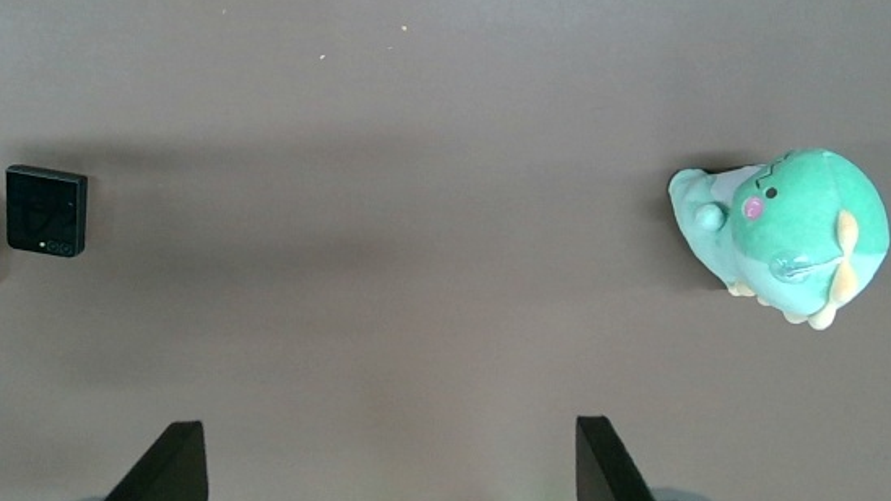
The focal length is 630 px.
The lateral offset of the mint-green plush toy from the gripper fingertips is 26.7 centimetres right.
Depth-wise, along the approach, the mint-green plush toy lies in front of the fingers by 28.1 centimetres.
